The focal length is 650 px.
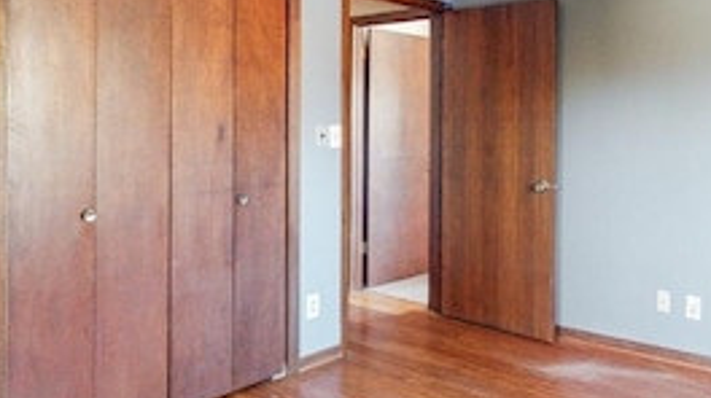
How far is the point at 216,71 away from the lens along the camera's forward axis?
10.0ft

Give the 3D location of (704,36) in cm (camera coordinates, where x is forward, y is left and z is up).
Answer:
(298, -181, 84)

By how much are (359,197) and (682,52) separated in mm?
2849

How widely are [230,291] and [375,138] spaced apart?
2312 mm

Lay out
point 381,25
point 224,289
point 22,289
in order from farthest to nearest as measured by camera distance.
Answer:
point 381,25 > point 224,289 > point 22,289

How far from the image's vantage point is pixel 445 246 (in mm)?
4244

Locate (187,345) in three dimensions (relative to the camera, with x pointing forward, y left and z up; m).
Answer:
(3.13, 0.67, -0.61)

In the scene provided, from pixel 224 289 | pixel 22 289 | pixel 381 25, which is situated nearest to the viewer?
pixel 22 289

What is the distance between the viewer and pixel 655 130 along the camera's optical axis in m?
3.22

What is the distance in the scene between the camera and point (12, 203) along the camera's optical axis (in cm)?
261

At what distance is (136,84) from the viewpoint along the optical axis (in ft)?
9.31

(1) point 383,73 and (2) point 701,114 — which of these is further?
(1) point 383,73

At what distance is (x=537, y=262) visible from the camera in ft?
12.2

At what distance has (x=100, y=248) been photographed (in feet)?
9.34

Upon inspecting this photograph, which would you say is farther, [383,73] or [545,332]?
[383,73]

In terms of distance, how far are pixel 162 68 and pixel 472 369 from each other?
2.07m

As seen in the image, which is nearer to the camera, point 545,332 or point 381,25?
point 545,332

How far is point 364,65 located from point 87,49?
106 inches

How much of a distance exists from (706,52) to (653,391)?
1702mm

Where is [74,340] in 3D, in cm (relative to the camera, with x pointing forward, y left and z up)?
(282, 101, -51)

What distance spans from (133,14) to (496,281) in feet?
8.05

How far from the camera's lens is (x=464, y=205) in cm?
408

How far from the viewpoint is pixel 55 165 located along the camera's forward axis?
2.68 meters
